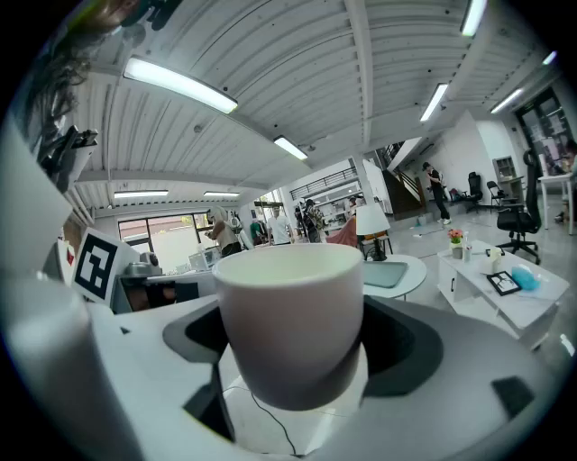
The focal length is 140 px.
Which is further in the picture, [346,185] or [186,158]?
[346,185]

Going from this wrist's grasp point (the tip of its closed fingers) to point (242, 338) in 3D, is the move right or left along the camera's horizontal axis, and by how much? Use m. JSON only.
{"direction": "left", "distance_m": 0.024}

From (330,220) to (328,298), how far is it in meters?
4.292

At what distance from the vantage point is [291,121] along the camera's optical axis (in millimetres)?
2113

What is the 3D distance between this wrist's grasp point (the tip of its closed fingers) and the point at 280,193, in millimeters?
5158

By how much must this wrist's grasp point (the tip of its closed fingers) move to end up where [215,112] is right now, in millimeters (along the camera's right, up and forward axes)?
(-949, 1511, 1151)

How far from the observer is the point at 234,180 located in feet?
12.648

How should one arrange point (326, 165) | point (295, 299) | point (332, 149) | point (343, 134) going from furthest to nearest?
point (326, 165) → point (332, 149) → point (343, 134) → point (295, 299)

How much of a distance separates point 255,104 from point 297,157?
1492mm

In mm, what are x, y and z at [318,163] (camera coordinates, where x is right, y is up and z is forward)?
(875, 2187, 4212)

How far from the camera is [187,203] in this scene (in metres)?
4.075

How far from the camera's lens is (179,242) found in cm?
381.7

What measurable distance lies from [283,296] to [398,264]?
810 millimetres

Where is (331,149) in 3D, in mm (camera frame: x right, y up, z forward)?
(1138, 2320, 3564)

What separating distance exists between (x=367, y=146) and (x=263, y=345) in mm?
4854

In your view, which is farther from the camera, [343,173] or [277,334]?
[343,173]

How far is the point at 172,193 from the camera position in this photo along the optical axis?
309.7cm

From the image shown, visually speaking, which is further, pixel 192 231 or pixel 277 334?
pixel 192 231

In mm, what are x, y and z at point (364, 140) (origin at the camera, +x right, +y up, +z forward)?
(2030, 2510, 3153)

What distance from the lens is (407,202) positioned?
4531mm

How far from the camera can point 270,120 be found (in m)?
1.967

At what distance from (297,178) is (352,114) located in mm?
2589

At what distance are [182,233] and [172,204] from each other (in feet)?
3.391

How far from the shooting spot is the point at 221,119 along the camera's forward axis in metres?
1.599

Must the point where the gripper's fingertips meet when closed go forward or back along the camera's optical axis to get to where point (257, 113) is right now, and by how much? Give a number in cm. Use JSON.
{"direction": "forward", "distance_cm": 163.6}

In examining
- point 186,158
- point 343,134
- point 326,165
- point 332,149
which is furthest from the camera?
point 326,165

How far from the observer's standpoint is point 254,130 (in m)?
1.914
